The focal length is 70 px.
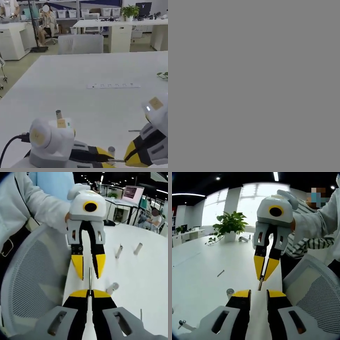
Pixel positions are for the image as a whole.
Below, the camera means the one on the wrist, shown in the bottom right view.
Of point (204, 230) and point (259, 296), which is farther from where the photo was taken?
point (204, 230)

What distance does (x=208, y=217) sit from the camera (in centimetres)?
277.2

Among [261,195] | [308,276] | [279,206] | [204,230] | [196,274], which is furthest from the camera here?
[204,230]

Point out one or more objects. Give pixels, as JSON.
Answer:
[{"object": "held cotter pin", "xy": [260, 284]}]

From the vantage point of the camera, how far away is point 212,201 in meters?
2.45

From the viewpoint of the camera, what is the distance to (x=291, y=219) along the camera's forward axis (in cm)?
12.6

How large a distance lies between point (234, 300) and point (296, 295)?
23.5 centimetres

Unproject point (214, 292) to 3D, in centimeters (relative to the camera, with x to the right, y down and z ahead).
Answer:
(-14.2, 12.2, 19.7)

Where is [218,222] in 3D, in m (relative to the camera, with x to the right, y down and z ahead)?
(-1.622, -1.483, 2.709)

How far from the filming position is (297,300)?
7.49 inches

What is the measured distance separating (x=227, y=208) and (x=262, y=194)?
56.70 inches

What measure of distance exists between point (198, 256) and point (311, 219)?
658 millimetres

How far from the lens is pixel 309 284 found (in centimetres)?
18.3

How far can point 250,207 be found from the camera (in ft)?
7.16

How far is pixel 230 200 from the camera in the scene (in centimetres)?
218.3

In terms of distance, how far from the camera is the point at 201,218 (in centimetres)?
286.0

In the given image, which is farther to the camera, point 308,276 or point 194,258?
point 194,258

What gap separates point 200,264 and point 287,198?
0.46 meters
